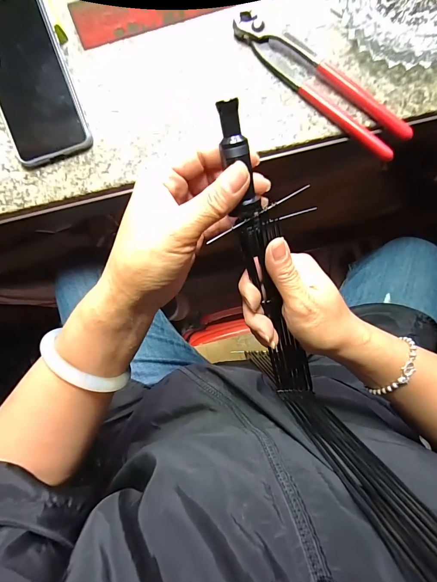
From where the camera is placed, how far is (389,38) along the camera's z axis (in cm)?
29.2

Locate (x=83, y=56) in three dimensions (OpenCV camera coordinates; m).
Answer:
(-0.141, -0.244, 0.333)

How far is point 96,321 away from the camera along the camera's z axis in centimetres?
20.7

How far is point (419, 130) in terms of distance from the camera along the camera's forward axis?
35.14 inches

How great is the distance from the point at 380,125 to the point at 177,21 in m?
0.23

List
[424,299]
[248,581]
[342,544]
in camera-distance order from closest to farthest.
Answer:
1. [248,581]
2. [342,544]
3. [424,299]

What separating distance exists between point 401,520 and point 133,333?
191 millimetres

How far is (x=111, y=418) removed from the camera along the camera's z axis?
0.43m

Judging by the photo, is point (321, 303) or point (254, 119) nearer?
point (321, 303)

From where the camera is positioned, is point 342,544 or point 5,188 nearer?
point 342,544

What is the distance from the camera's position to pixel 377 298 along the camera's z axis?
1.522ft

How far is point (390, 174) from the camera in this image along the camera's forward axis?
95.6 cm

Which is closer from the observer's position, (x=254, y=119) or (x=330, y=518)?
(x=330, y=518)

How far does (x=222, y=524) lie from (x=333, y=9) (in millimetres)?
444

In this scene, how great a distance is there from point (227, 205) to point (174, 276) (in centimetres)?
5.4

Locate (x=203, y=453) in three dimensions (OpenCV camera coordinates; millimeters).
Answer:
(-11, 115, 226)

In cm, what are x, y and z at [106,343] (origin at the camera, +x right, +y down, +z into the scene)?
(-7.6, 3.6, 21.9)

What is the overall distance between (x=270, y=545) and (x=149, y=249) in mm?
167

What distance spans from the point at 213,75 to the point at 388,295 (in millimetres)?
360

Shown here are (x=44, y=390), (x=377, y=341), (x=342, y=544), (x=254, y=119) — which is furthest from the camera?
(x=254, y=119)

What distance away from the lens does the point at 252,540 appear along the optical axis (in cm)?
16.1

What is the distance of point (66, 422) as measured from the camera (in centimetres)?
23.1

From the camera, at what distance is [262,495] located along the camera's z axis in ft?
0.62
